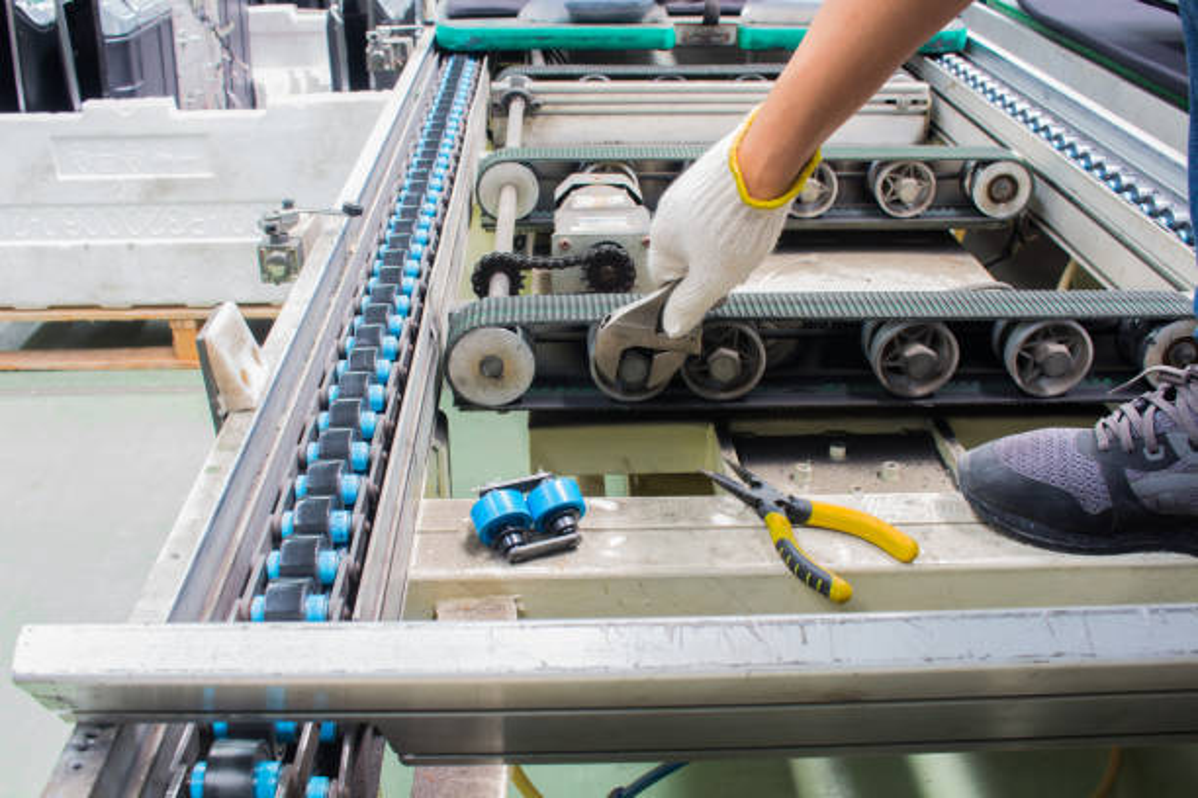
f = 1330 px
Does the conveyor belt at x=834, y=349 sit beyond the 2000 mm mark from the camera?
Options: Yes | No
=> No
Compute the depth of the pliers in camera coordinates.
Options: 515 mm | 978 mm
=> 978 mm
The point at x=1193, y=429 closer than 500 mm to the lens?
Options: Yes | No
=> No
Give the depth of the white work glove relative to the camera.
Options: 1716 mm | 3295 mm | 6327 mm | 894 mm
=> 894 mm
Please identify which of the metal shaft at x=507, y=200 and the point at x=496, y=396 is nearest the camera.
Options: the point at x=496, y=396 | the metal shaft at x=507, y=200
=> the point at x=496, y=396
